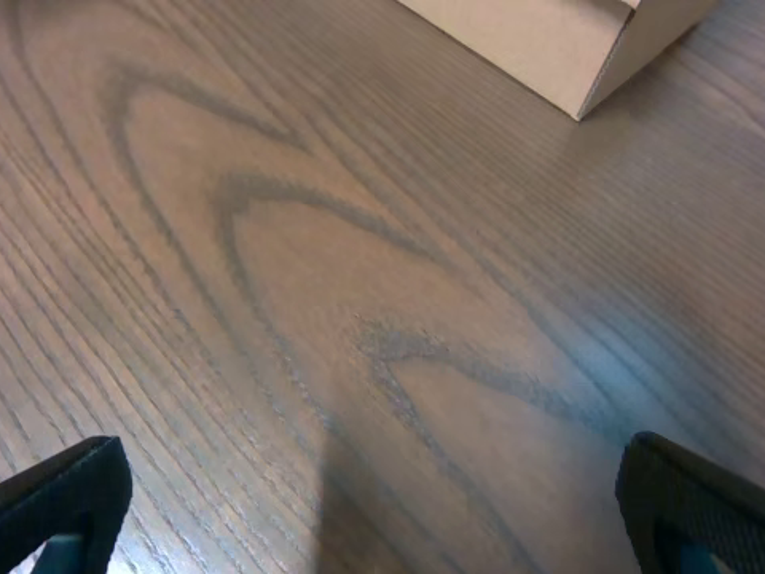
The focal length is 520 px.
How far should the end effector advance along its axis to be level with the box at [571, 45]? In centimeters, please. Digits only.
18.4
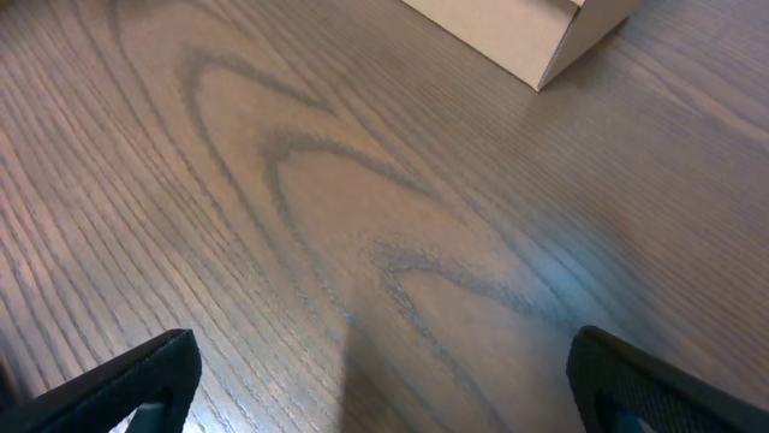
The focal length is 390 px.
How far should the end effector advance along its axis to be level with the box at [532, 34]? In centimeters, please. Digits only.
18.4
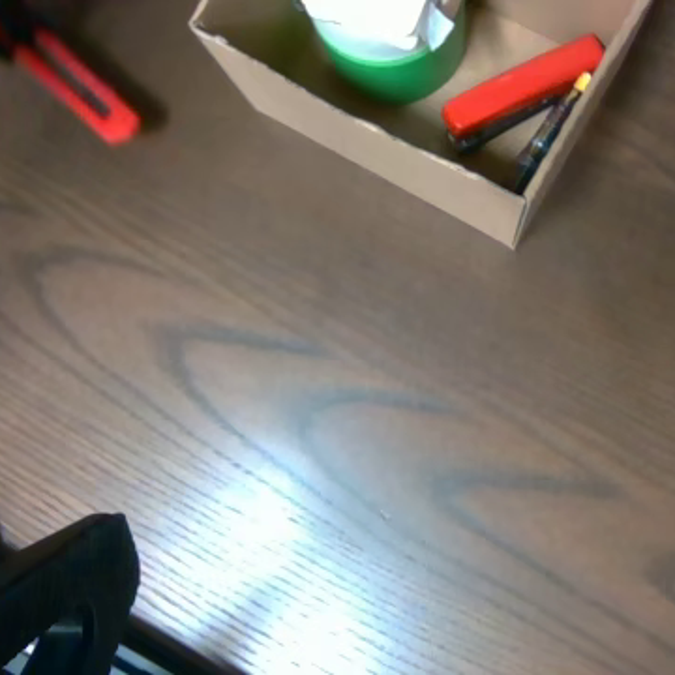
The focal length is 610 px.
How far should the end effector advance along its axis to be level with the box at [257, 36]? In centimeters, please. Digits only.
31.5
